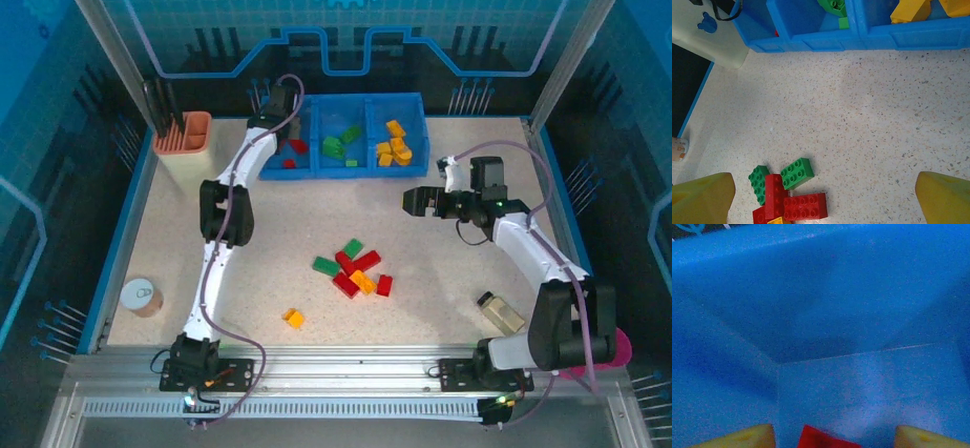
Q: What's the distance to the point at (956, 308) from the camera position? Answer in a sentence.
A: In camera coordinates, the point at (956, 308) has a depth of 11.8 centimeters.
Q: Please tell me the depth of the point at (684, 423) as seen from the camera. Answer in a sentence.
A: As far as I can tell, the point at (684, 423) is 8.8 centimeters from the camera.
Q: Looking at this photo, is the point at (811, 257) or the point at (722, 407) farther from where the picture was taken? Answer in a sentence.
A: Comparing how far the point at (811, 257) and the point at (722, 407) are from the camera, the farther is the point at (722, 407).
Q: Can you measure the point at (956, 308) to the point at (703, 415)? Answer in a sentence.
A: distance from the point at (956, 308) to the point at (703, 415) is roughly 12.2 centimeters
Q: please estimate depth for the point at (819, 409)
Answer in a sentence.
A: In this image, the depth of the point at (819, 409) is roughly 16.4 centimeters.
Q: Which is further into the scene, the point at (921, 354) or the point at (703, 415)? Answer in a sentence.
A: When the point at (921, 354) and the point at (703, 415) are compared by camera distance, the farther is the point at (921, 354).
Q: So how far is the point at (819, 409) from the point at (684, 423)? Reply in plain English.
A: Straight-line distance, the point at (819, 409) to the point at (684, 423): 9.1 centimeters.
